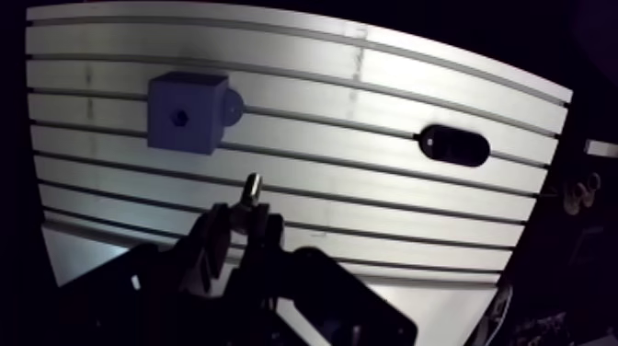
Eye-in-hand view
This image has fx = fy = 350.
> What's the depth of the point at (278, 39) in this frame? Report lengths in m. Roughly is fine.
0.38 m
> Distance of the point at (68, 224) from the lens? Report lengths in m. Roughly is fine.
0.48 m
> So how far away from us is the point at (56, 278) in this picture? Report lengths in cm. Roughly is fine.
52 cm
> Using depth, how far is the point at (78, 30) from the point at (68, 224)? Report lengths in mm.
310 mm
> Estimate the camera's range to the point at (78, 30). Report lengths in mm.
360 mm
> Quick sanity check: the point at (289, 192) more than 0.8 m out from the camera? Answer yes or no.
no
